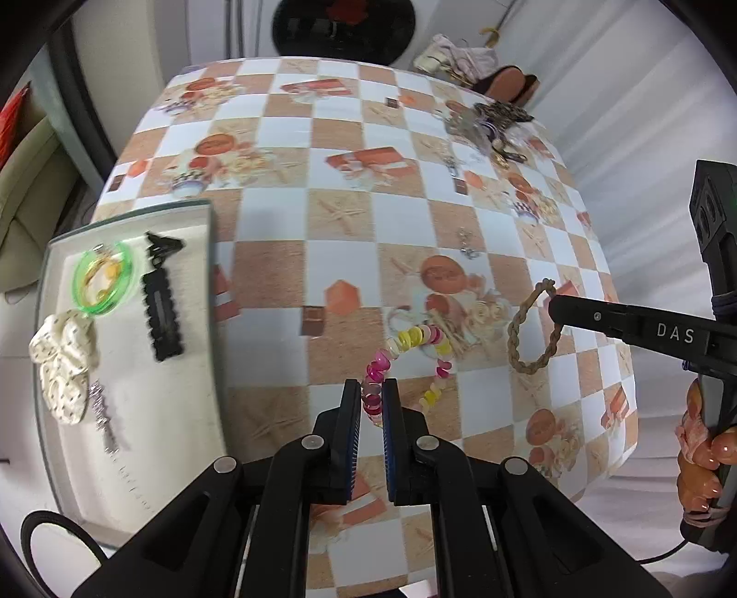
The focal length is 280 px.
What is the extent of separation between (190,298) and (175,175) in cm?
15.8

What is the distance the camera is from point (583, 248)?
1.258 feet

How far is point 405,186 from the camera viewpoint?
0.996 ft

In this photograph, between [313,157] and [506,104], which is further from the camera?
[506,104]

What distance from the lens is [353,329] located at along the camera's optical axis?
0.243 meters

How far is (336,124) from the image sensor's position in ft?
1.012

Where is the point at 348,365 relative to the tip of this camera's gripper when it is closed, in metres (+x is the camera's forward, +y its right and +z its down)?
(0.103, -0.019, 0.008)

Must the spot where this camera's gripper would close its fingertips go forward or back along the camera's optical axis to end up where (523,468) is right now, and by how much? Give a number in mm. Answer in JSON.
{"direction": "back", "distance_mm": 72}

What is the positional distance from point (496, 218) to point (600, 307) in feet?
0.772

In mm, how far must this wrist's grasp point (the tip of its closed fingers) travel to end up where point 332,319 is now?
119

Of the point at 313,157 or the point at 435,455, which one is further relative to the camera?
the point at 313,157

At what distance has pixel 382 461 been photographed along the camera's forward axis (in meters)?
0.218

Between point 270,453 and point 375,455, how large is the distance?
87mm

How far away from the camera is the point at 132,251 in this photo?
19.9 cm

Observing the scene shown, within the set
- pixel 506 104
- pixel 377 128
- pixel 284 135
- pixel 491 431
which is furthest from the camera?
pixel 506 104

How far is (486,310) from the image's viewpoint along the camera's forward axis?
285 millimetres

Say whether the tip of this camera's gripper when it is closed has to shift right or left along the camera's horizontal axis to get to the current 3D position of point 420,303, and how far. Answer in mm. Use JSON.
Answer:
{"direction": "right", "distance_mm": 46}

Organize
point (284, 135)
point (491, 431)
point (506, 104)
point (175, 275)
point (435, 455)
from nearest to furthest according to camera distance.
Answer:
point (435, 455)
point (175, 275)
point (491, 431)
point (284, 135)
point (506, 104)

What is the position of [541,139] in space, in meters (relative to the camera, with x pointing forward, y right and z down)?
(0.459, 0.377, -0.389)

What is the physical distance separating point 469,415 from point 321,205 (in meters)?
0.251

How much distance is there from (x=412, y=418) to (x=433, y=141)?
38.7 cm

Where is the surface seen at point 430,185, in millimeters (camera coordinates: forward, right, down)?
(315, 71, -157)

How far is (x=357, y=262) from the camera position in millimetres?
261

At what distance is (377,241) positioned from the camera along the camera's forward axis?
273 millimetres

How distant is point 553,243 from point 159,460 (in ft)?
1.773

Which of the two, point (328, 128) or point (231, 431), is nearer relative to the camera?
point (231, 431)

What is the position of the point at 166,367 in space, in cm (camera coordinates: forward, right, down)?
(18.7, -16.9, 4.4)
